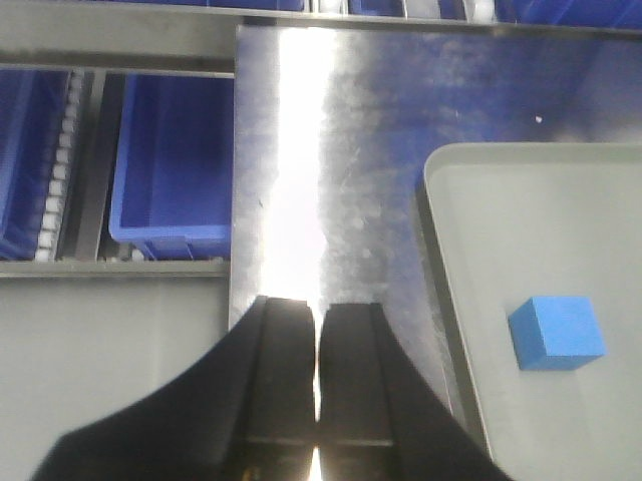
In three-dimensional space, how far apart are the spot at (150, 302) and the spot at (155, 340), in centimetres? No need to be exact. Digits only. 8
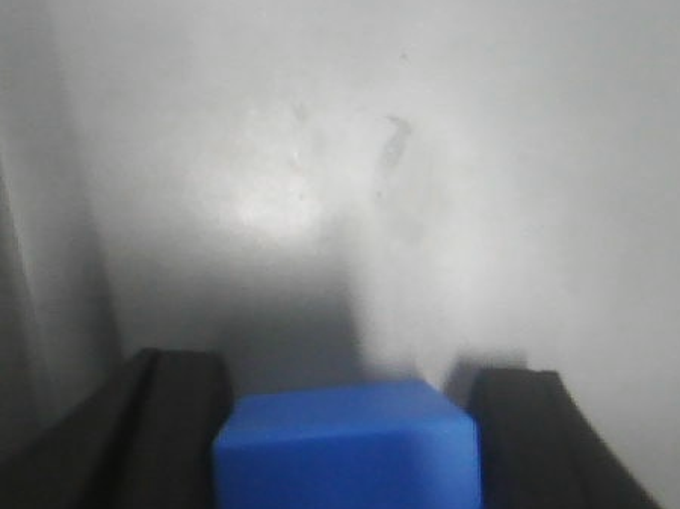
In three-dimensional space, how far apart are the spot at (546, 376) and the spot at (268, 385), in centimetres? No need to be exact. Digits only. 5
